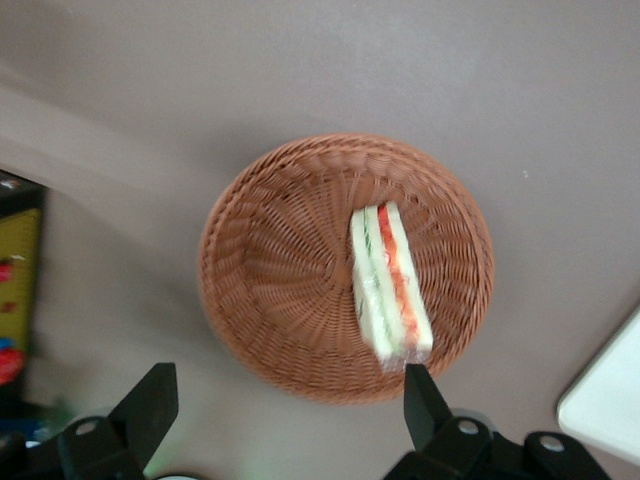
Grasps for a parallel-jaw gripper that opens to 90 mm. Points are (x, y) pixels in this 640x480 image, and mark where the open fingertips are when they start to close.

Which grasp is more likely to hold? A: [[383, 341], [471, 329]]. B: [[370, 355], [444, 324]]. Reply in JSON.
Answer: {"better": "B", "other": "finger_hits_object"}

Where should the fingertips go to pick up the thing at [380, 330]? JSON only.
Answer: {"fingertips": [[355, 317], [440, 311]]}

